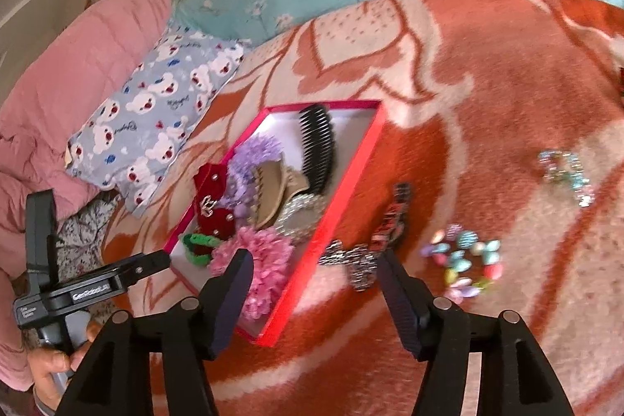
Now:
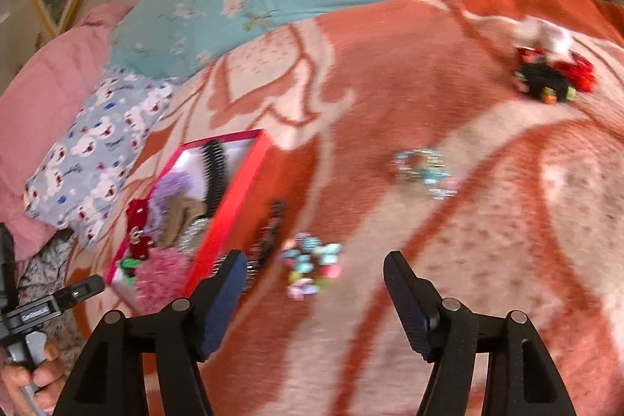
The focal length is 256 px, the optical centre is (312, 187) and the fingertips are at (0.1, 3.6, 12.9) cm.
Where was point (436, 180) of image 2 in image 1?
[580, 186]
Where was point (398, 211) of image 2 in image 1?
[548, 211]
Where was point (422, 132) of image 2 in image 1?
[555, 133]
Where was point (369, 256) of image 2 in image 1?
[529, 257]
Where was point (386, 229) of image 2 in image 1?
[540, 230]
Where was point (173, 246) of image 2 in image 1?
[272, 225]
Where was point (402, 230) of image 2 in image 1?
[554, 232]
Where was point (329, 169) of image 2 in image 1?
[462, 155]
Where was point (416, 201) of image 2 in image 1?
[562, 203]
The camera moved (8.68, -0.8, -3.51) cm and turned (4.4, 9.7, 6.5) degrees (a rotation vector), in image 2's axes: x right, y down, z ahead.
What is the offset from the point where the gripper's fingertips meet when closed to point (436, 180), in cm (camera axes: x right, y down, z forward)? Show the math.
Same point in image 1: (580, 186)
Lens distortion: too large to triangulate
Estimated depth ≈ 18.6 cm
Right of the camera ≈ 9.9 cm
Down from the camera ≈ -0.6 cm
Offset = (right, down, depth) - fingertips = (9.9, -0.6, 18.6) - (0.1, 3.6, 12.9) = (9.8, -4.2, 5.7) cm
Between the fingers? no
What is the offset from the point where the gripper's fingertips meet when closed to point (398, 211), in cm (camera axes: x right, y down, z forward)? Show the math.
Same point in image 1: (548, 211)
Lens distortion: too large to triangulate
Estimated depth ≈ 19.0 cm
Right of the camera ≈ 6.7 cm
Down from the camera ≈ 1.8 cm
Offset = (right, down, depth) - fingertips = (6.7, 1.8, 19.0) - (0.1, 3.6, 12.9) = (6.6, -1.8, 6.1) cm
Between the fingers? no
